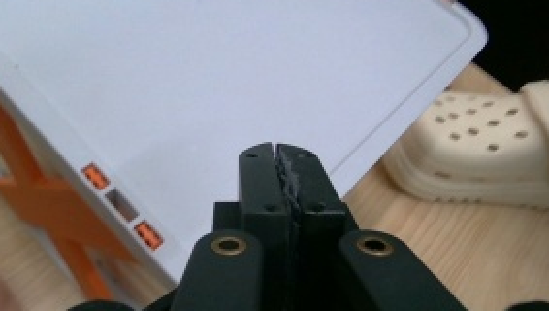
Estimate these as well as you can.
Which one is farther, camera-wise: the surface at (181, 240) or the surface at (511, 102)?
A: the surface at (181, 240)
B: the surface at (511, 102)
B
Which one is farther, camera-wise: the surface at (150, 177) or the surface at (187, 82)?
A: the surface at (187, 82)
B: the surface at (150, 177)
A
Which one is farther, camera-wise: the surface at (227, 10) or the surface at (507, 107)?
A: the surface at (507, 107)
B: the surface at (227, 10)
A
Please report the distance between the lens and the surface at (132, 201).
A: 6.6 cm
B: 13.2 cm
B
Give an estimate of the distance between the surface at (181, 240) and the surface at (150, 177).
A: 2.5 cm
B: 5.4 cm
A
